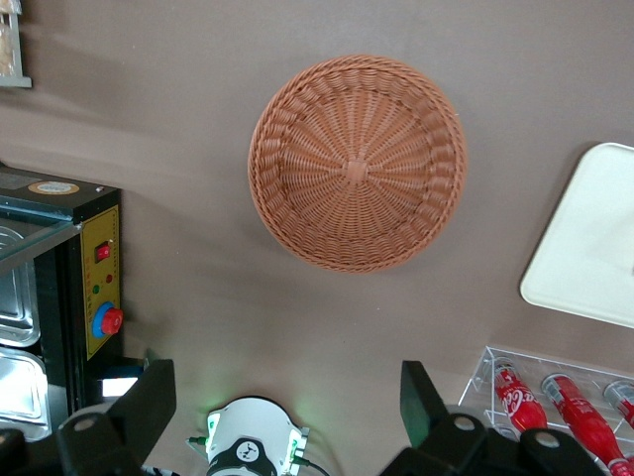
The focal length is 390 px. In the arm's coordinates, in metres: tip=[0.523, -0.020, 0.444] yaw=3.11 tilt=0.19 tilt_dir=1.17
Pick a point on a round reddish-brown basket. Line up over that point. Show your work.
Round reddish-brown basket: pixel (358, 156)
Going straight down, the gripper lands at: (329, 181)
Error right in the picture ≈ 0.042 m
Error up in the picture ≈ 0.036 m
Picture right, in the arm's axes = (cos(yaw), sin(yaw)) = (cos(3.11), sin(3.11)) = (-1.000, 0.032)
Picture up, in the arm's axes = (-sin(yaw), cos(yaw)) = (-0.032, -1.000)
Move = error right × picture right + error up × picture up = 0.042 × (-1.000, 0.032) + 0.036 × (-0.032, -1.000) = (-0.043, -0.035) m
Goal = tip + move = (0.523, -0.020) + (-0.043, -0.035) = (0.480, -0.055) m
Distance to move = √((-0.043)² + (-0.035)²) = 0.055 m
Lined up before moving (within 0.02 m)? 0.055 ≥ 0.02, so no
